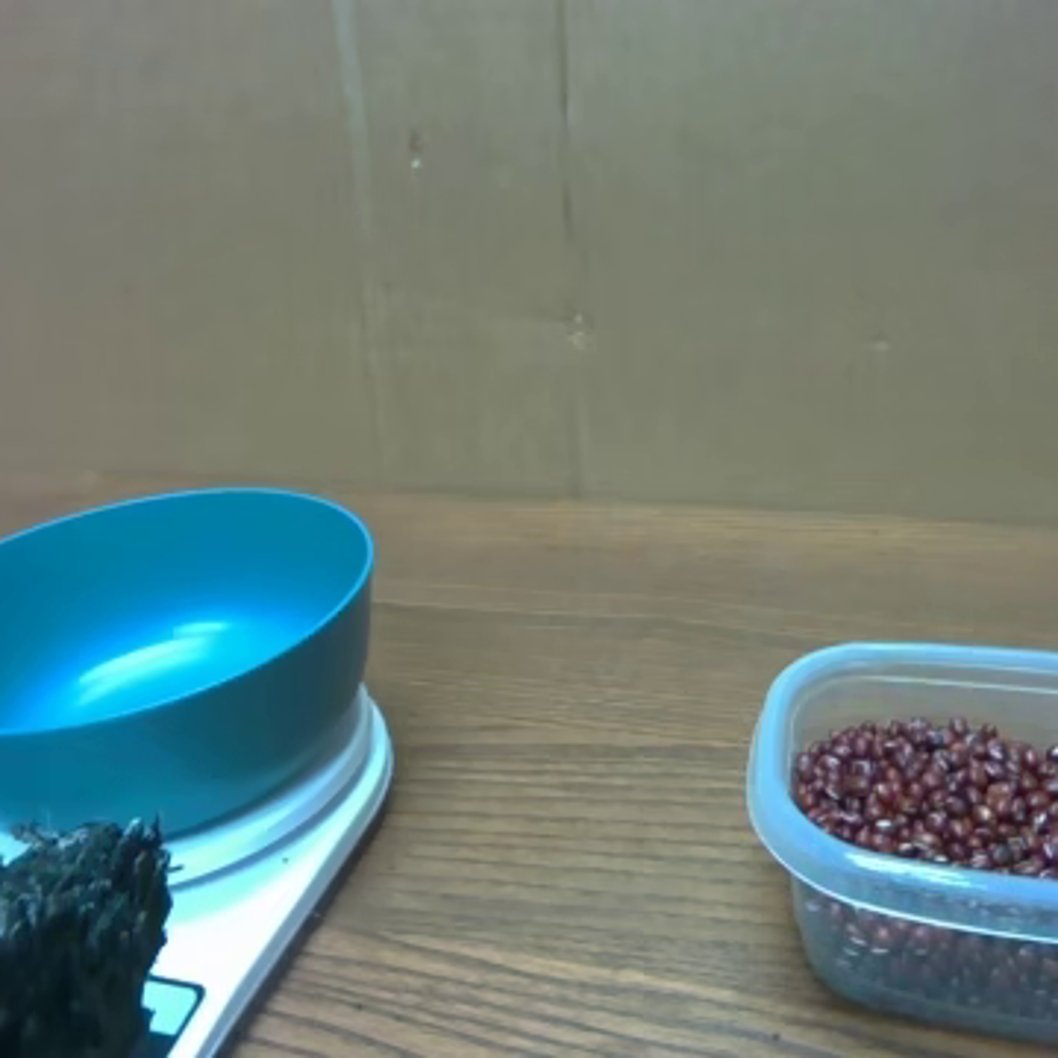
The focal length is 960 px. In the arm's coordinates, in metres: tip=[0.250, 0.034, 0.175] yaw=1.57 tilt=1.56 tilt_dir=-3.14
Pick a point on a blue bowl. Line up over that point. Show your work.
Blue bowl: pixel (110, 674)
Where the gripper would land: below the image
Error right in the image: about -0.222 m
Error up in the image: about 0.253 m
Image right, in the arm's axes = (cos(yaw), sin(yaw)) = (cos(1.57), sin(1.57)) = (0.001, 1.000)
Image up, in the arm's axes = (-sin(yaw), cos(yaw)) = (-1.000, 0.001)
Move = error right * image right + error up * image up = -0.222 * (0.001, 1.000) + 0.253 * (-1.000, 0.001) = (-0.253, -0.222) m
Target = tip + move = (0.250, 0.034) + (-0.253, -0.222) = (-0.003, -0.188) m
Distance to move = sqrt((-0.253)^2 + (-0.222)^2) = 0.337 m
Lined up to begin with (within 0.02 m)? 0.337 >= 0.02, so no
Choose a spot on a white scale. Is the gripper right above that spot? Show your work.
White scale: pixel (263, 865)
Where the gripper would land: below the image
Error right in the image: about -0.131 m
Error up in the image: about 0.168 m
Image right, in the arm's axes = (cos(yaw), sin(yaw)) = (cos(1.57), sin(1.57)) = (0.001, 1.000)
Image up, in the arm's axes = (-sin(yaw), cos(yaw)) = (-1.000, 0.001)
Move = error right * image right + error up * image up = -0.131 * (0.001, 1.000) + 0.168 * (-1.000, 0.001) = (-0.168, -0.131) m
Target = tip + move = (0.250, 0.034) + (-0.168, -0.131) = (0.082, -0.097) m
Distance to move = sqrt((-0.168)^2 + (-0.131)^2) = 0.213 m
Lined up (within 0.02 m)? 0.213 >= 0.02, so no
